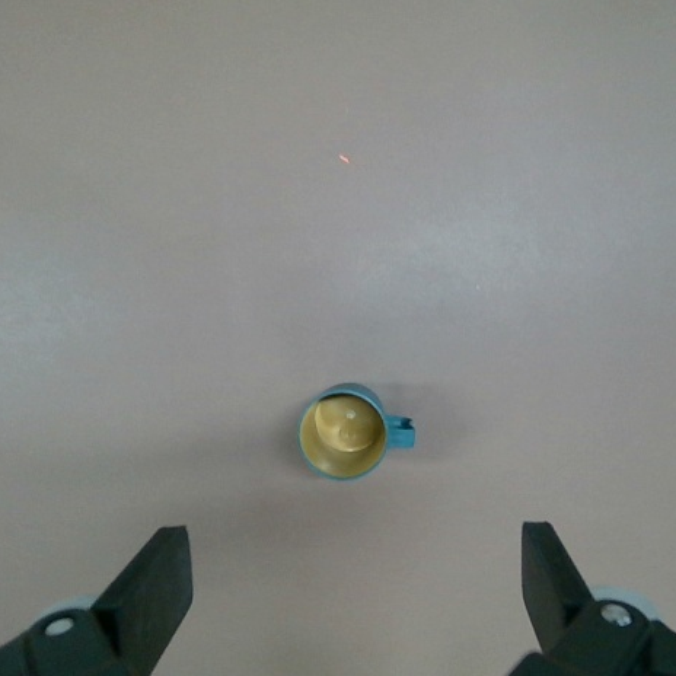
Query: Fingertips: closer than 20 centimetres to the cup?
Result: no
